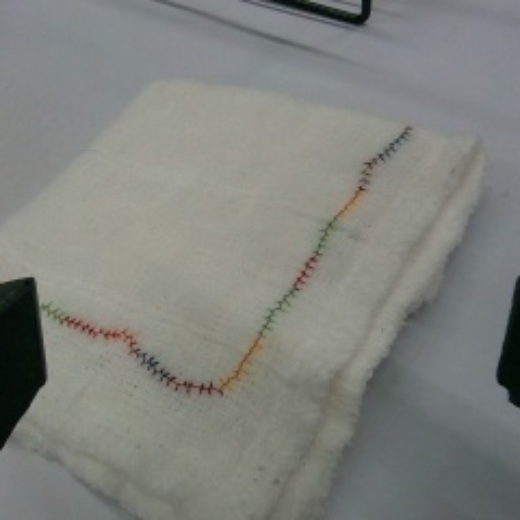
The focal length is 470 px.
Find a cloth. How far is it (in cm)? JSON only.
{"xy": [235, 293], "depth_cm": 14.0}
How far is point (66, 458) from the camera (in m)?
0.133
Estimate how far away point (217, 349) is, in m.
0.132
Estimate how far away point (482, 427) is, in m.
0.119
